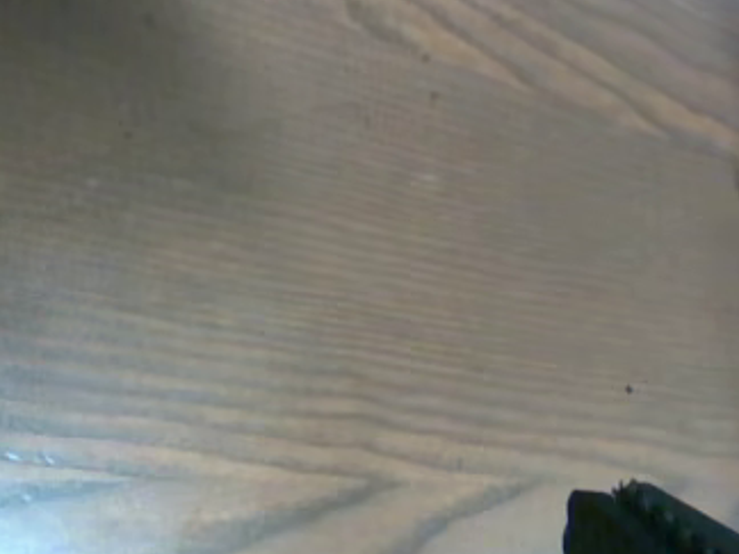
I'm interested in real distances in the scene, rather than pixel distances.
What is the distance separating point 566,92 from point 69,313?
10.24 inches

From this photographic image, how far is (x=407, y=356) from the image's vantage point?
310 mm

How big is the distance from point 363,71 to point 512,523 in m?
0.206

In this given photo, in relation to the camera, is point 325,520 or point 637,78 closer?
point 325,520

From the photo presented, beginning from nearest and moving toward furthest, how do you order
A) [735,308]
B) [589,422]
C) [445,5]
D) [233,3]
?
[233,3], [445,5], [589,422], [735,308]

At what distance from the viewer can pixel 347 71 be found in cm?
29.8

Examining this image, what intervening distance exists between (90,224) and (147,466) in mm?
83

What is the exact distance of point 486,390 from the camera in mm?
334

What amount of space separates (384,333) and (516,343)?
0.242 feet

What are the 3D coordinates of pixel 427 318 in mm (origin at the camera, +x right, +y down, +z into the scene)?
(23, 17, 317)

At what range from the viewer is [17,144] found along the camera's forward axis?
0.222 m

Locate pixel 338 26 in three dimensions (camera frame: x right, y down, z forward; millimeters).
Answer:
(-13, -101, 296)

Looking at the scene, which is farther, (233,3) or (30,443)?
(233,3)

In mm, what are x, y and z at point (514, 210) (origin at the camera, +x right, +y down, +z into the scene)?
(64, -30, 349)

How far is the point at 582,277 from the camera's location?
1.228 feet

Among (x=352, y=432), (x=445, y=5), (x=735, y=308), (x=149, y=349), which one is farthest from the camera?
(x=735, y=308)

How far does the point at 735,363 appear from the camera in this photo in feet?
1.461

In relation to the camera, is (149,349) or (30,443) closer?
(30,443)

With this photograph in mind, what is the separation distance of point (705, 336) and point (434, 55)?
0.226 metres

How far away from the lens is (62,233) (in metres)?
0.229

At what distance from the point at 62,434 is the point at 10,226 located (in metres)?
0.068

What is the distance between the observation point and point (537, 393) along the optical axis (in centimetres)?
35.2

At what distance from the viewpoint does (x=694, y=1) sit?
1.441 feet
